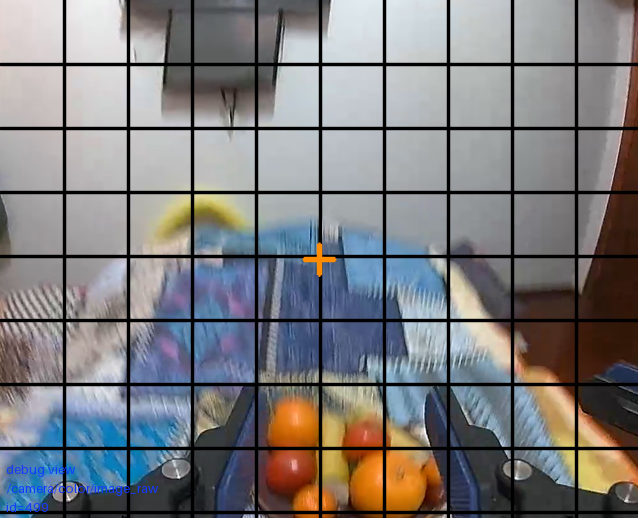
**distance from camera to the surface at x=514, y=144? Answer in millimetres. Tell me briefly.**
The surface at x=514, y=144 is at a depth of 1627 mm.

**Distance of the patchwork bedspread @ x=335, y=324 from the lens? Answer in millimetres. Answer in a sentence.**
Relative to the camera, the patchwork bedspread @ x=335, y=324 sits at a depth of 596 mm.

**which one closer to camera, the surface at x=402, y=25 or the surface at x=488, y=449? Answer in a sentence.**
Comparing how far the surface at x=402, y=25 and the surface at x=488, y=449 are from the camera, the nearer is the surface at x=488, y=449.

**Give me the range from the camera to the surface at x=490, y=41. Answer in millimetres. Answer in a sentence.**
Along the camera's viewing axis, the surface at x=490, y=41 is 1400 mm out.

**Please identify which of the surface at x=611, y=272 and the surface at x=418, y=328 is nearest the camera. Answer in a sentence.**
Of the surface at x=611, y=272 and the surface at x=418, y=328, nearest the camera position is the surface at x=418, y=328.

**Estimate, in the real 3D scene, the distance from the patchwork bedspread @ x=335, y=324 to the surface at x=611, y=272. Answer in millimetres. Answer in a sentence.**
Measured in 3D, the distance from the patchwork bedspread @ x=335, y=324 to the surface at x=611, y=272 is 2017 mm.

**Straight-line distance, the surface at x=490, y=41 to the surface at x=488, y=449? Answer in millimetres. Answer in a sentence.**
From the surface at x=490, y=41 to the surface at x=488, y=449 it is 1797 mm.

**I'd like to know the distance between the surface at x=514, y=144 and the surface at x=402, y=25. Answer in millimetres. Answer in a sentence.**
The distance of the surface at x=514, y=144 from the surface at x=402, y=25 is about 771 mm.

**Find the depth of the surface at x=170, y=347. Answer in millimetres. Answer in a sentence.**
The distance between the lens and the surface at x=170, y=347 is 532 mm.

